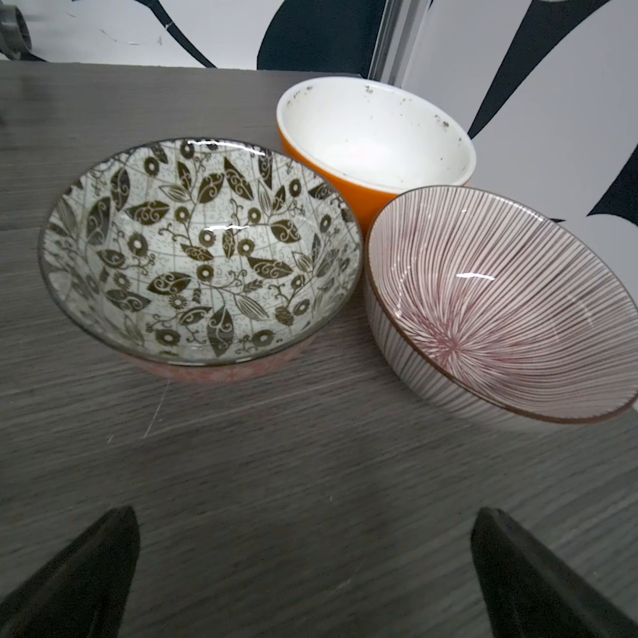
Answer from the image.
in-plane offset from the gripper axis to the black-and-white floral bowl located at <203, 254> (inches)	left by 2.3; up by 1.3
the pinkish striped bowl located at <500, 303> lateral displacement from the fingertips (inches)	right by 3.7
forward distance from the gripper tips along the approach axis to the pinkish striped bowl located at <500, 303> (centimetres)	10.7
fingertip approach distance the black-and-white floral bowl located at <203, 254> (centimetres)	11.8
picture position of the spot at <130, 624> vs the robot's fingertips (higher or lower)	lower
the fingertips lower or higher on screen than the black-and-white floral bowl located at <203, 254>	lower
